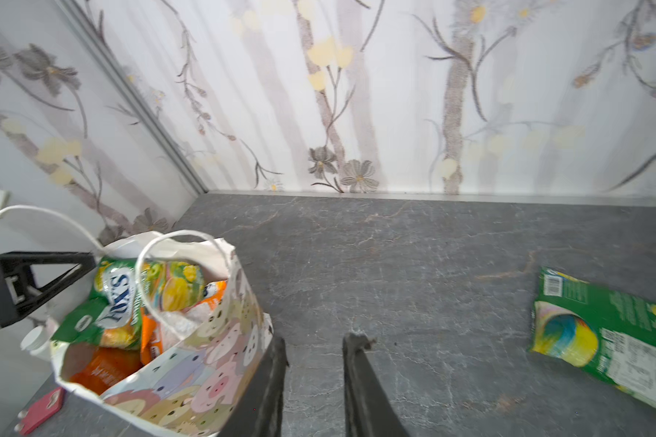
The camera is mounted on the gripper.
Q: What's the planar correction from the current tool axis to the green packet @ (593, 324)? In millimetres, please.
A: 360 mm to the right, 180 mm down.
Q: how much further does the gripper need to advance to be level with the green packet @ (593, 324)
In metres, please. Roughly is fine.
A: 0.16 m.
